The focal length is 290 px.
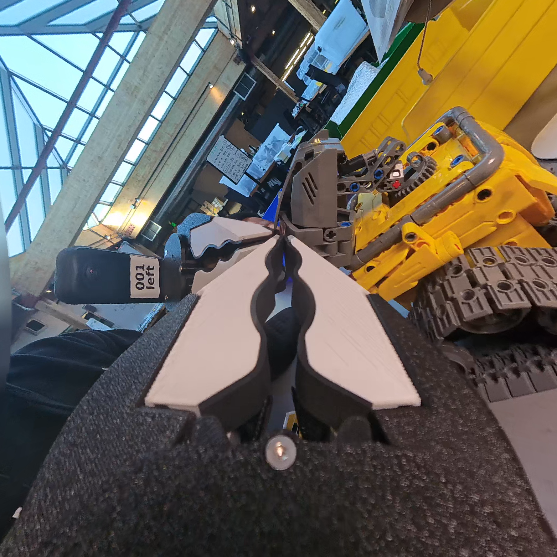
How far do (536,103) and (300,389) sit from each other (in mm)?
386

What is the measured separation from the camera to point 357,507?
46 millimetres

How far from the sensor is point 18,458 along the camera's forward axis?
0.265 meters

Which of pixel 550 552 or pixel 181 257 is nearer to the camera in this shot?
pixel 550 552

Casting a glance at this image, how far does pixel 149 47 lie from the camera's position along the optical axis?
4.436 m

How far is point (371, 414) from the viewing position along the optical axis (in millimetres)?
63

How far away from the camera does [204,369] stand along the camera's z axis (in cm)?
7.2

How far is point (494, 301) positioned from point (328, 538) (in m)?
0.119

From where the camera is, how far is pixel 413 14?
0.217 m

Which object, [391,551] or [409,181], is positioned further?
[409,181]

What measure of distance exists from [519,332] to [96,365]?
17.00 inches

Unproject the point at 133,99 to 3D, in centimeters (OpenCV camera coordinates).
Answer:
(-242.0, -299.3, 470.1)

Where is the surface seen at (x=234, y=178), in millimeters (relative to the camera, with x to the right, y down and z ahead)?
(-371, -841, 2372)

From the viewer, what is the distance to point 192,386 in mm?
68

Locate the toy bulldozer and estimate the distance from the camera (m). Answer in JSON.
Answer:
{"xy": [316, 198], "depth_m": 0.142}

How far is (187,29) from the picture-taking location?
4.350m

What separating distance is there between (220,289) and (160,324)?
0.070 ft
